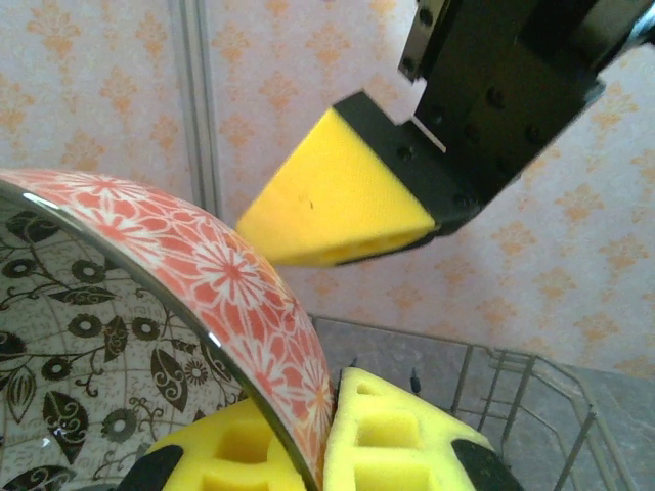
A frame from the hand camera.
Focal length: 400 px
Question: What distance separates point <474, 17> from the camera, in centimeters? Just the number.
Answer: 10.7

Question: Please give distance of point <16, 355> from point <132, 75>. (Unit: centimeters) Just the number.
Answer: 47.9

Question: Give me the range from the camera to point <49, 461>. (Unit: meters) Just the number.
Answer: 0.115

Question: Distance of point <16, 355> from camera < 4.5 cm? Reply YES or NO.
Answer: NO

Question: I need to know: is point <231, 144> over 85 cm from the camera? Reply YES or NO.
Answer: NO

